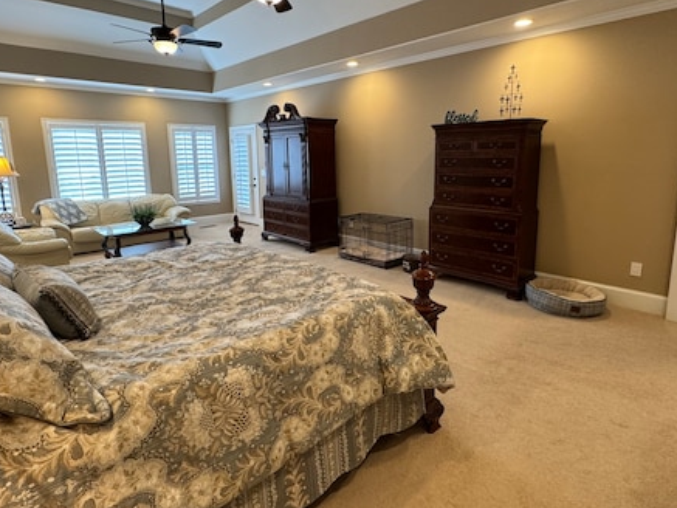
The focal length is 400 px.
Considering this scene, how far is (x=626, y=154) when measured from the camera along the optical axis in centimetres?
362

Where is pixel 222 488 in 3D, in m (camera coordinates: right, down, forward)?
(-0.39, 0.77, 1.39)

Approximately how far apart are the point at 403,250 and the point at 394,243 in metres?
0.19

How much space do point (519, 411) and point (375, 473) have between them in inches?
39.4

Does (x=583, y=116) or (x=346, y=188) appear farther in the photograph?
(x=346, y=188)

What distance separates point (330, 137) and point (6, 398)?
5600mm

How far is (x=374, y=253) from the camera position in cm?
572

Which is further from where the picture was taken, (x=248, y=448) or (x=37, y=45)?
(x=37, y=45)

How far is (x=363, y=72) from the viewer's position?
5643 mm

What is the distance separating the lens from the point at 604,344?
319 centimetres

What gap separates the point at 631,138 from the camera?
11.7 feet

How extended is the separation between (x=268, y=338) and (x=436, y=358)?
3.07ft

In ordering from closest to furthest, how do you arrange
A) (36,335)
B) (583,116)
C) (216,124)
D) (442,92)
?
(36,335) → (583,116) → (442,92) → (216,124)

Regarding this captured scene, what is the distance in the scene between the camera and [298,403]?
1.64m

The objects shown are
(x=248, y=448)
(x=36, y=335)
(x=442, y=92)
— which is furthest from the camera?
(x=442, y=92)

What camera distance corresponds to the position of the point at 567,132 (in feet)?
12.9

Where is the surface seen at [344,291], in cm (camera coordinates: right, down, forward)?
(3, 19, 210)

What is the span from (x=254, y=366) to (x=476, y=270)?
11.0ft

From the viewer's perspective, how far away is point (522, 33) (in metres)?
3.98

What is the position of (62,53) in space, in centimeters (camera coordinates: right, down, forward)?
(-433, -316, 600)

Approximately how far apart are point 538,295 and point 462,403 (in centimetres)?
182

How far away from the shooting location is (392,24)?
4.44m

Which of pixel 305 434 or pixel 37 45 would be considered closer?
pixel 305 434
